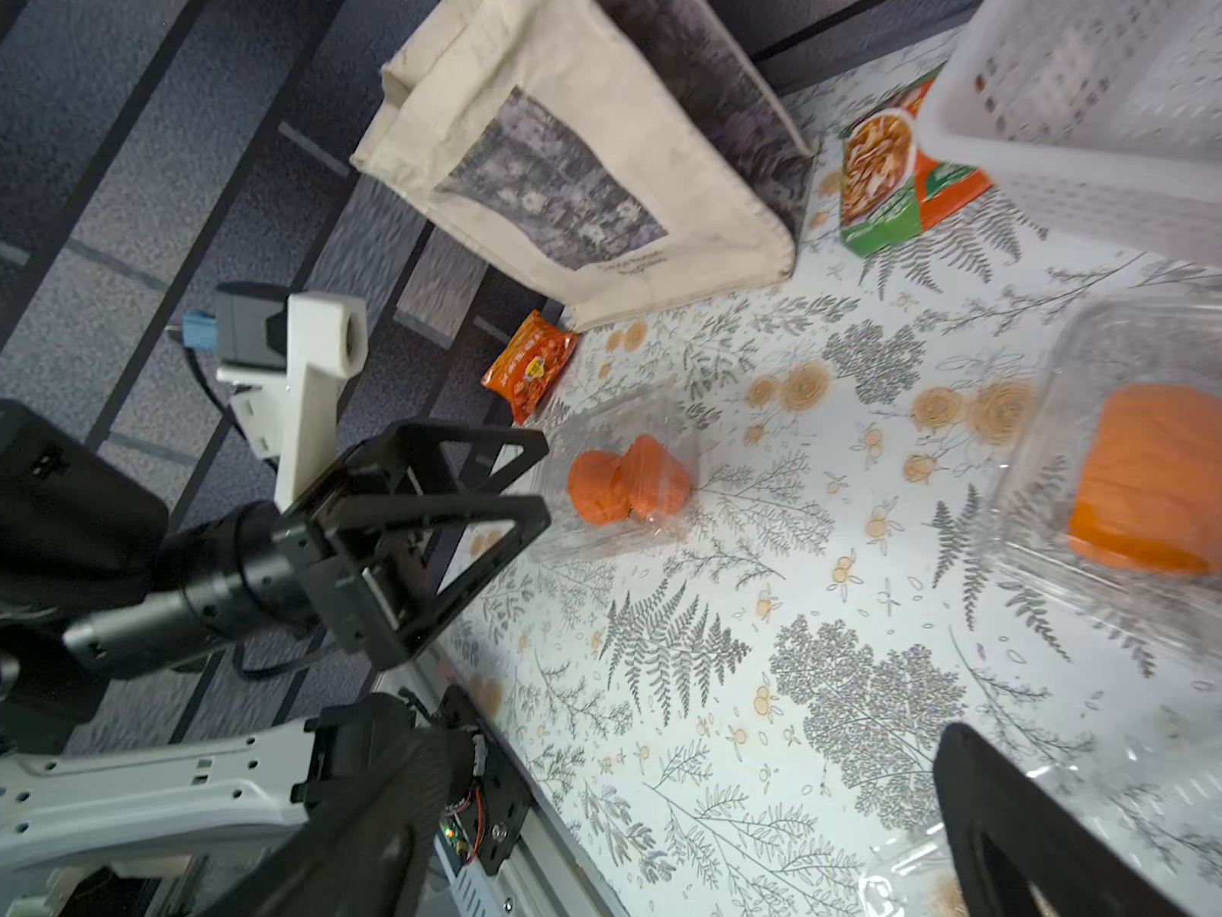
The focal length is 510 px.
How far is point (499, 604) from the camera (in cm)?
58.4
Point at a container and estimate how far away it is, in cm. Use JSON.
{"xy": [1168, 125], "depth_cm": 29.8}
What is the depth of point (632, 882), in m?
0.354
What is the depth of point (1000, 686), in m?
0.261
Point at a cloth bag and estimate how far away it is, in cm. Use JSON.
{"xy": [587, 135], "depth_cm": 40.6}
